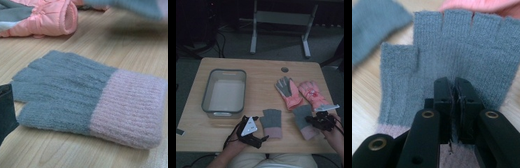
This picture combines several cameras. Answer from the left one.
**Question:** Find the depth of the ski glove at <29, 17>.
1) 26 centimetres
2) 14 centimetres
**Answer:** 1

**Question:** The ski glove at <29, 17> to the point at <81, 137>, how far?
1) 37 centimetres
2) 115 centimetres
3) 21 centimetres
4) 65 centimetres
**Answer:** 3

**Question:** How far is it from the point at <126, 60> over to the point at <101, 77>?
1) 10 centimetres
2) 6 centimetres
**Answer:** 2

